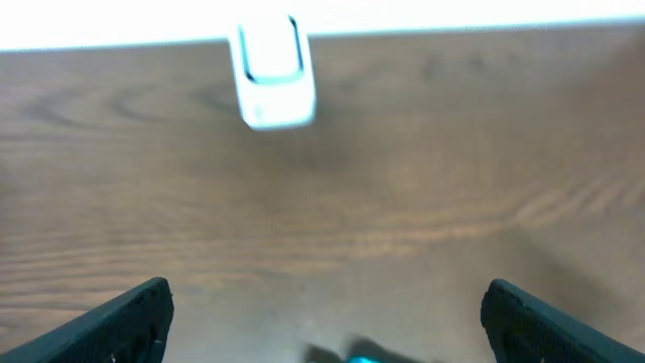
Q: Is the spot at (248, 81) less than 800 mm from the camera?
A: yes
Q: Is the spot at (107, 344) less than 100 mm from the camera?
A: yes
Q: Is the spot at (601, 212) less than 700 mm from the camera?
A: yes
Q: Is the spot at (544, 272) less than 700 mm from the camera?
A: yes
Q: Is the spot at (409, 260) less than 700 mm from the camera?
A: yes
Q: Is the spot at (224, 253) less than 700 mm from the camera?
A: yes
